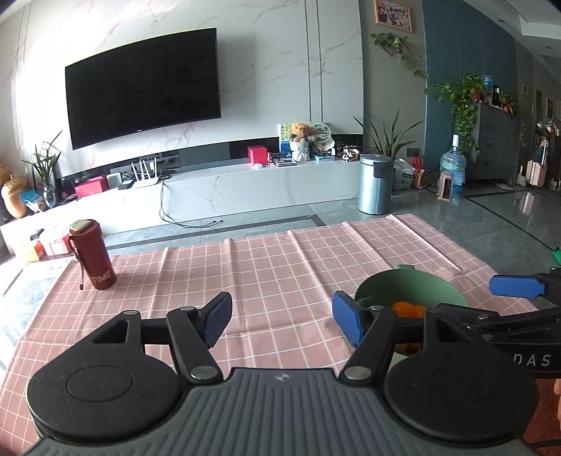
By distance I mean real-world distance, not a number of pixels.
The distance separating pixel column 461, row 85 and pixel column 323, row 217 is roughly 2.12 m.
In camera coordinates, pixel column 491, row 250 has a depth of 1.27 m.
The distance between the lens and pixel column 323, row 217 is 1.77 m.
Weighing pixel column 423, row 135 against pixel column 373, row 183 for camera distance, the nearer is pixel column 373, row 183.
Seen from the camera, pixel column 215, row 84 lies at a depth of 1.55 m.
Pixel column 305, row 72 is at a depth of 1.74 m.
